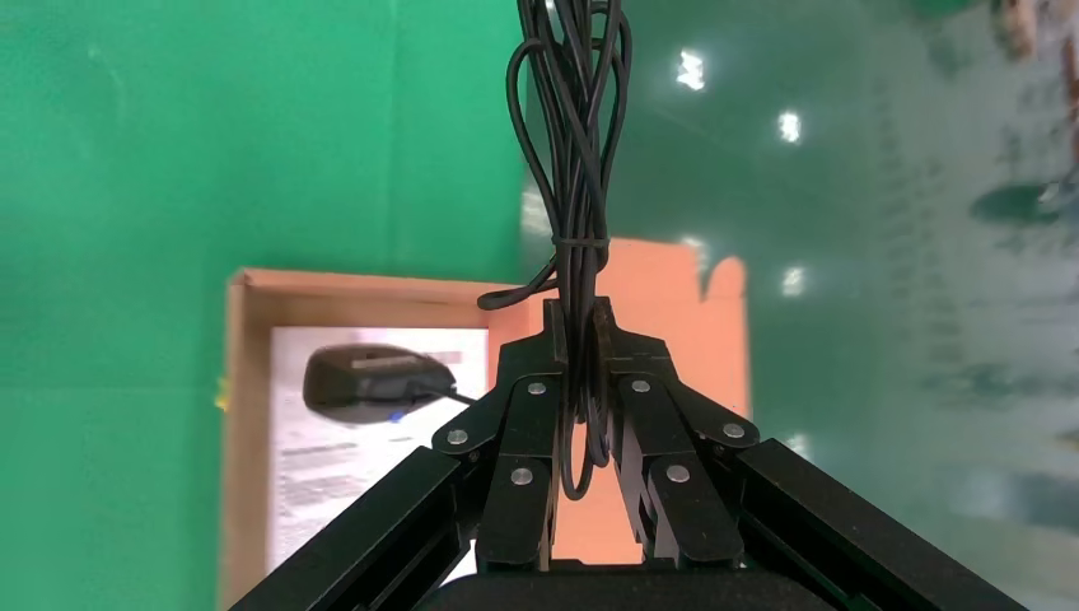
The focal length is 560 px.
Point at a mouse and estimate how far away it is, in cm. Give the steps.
Pixel: (375, 379)
Opposite edges: (303, 383), (454, 383)
Apparent size = 454 - 303 = 151 px
Real size ≈ 9.6 cm
Depth = focal length · real size / apparent size = 560 · 9.6 / 151 = 35.6 cm
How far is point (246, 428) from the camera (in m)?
0.306
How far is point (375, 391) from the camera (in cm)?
34.6
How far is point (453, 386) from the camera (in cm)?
38.1
